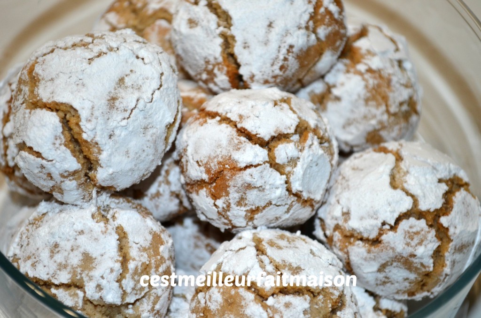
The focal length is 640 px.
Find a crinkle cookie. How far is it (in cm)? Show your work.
Location: (94, 114)
Edge pixels: (27, 178), (159, 49)
Apparent span = √((159 - 27)² + (178 - 49)²) = 185 px
Real span ≈ 4.4 cm
Depth = focal length · real span / apparent span = 640 · 4.4 / 185 = 15.2 cm
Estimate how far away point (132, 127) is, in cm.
15.4
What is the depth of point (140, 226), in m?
0.160
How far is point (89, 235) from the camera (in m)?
0.153
